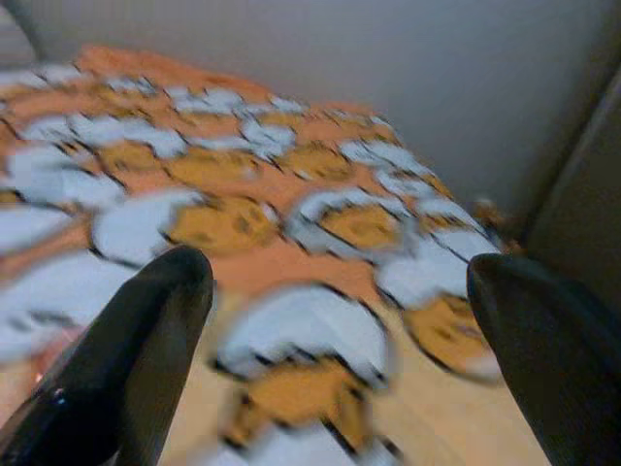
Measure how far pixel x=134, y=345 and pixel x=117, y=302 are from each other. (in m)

Looks like 0.012 m.

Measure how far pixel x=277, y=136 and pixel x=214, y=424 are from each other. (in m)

Looks like 0.534 m.

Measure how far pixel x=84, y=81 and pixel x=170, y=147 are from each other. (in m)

Looks like 0.366 m.

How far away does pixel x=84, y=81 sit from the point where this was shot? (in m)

Somewhere near 0.766 m.

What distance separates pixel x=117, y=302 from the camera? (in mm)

Close to 70 mm.

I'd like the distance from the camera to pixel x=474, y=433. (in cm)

About 24.4 cm.

